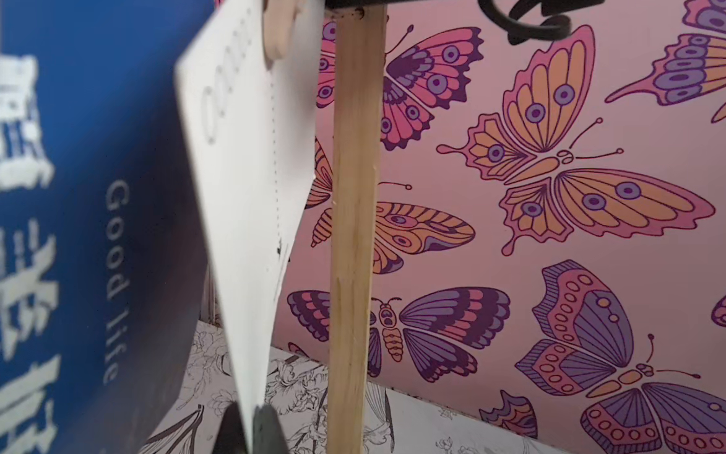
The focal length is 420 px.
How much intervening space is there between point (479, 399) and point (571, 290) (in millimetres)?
198

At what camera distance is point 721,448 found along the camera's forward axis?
24.67 inches

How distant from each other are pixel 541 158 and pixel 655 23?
0.526 feet

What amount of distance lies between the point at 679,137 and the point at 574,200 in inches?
4.29

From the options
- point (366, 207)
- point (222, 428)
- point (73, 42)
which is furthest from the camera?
point (366, 207)

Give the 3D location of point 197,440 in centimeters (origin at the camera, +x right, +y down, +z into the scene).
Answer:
(-20.9, 24.9, 50.4)

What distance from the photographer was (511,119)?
1.859 feet

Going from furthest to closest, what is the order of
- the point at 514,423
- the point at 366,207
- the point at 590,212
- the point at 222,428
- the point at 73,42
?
the point at 514,423 → the point at 590,212 → the point at 366,207 → the point at 222,428 → the point at 73,42

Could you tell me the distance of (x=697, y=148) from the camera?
53.9 centimetres

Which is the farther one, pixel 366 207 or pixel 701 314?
pixel 701 314

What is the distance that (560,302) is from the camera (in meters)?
0.62

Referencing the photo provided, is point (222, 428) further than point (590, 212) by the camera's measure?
No

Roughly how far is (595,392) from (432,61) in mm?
449

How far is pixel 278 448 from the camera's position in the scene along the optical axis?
7.9cm

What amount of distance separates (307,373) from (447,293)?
0.23 m

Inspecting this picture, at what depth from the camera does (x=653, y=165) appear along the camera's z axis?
553 millimetres

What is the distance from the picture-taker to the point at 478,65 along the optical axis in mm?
552

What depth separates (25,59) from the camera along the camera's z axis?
0.05 m

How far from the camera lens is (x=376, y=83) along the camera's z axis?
0.24 meters

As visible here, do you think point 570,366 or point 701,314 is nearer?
point 701,314

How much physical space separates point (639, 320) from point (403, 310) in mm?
270

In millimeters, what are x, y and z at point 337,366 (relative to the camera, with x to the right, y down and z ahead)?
(-23, 94, 317)

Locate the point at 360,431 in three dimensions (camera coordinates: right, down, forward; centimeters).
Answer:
(-0.7, 14.2, 33.2)
